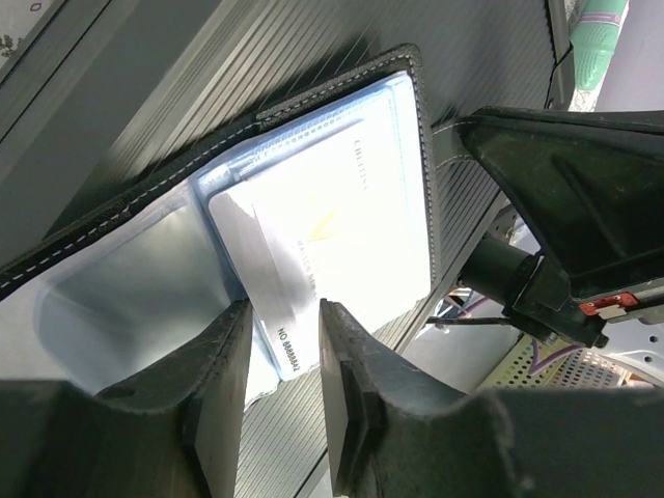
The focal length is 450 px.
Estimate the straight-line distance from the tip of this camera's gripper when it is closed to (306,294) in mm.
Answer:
10

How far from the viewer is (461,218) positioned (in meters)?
0.23

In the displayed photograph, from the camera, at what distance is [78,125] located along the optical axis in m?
0.10

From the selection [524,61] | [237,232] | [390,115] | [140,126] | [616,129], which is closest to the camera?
[140,126]

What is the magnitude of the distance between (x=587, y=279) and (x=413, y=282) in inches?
2.90

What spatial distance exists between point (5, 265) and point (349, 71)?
0.11 meters

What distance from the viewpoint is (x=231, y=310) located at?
12.4 centimetres

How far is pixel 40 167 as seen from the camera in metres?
0.10

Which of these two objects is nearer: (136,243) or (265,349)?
(136,243)

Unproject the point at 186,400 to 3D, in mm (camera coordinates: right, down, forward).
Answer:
(-21, 22, 63)

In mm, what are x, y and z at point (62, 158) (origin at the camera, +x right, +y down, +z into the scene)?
(-63, -21, 99)

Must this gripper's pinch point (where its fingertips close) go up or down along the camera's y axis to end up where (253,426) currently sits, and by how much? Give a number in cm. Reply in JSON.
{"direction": "down", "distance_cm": 5.3}

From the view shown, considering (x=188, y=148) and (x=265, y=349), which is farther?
(x=265, y=349)

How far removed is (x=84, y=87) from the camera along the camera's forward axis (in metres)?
0.10

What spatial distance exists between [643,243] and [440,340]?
17.45 inches

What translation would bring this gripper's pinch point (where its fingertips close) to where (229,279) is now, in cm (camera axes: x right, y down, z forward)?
(-1.6, -1.1, -1.3)

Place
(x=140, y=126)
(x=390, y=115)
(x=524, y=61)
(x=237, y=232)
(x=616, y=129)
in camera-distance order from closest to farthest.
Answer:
(x=140, y=126) → (x=237, y=232) → (x=390, y=115) → (x=616, y=129) → (x=524, y=61)

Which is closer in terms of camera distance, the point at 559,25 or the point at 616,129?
the point at 616,129

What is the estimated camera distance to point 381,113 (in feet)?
0.47

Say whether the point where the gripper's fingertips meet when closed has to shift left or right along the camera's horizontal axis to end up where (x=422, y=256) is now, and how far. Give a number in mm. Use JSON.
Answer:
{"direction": "right", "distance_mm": 52}

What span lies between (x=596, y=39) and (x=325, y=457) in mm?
483

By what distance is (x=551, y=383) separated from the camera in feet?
2.68

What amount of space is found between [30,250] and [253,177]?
2.27 inches

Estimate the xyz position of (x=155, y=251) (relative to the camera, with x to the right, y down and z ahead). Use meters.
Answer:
(-0.047, 0.001, 0.114)

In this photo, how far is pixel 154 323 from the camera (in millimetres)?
123

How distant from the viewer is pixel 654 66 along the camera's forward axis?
0.61 m

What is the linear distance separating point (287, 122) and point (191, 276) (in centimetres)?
5.2
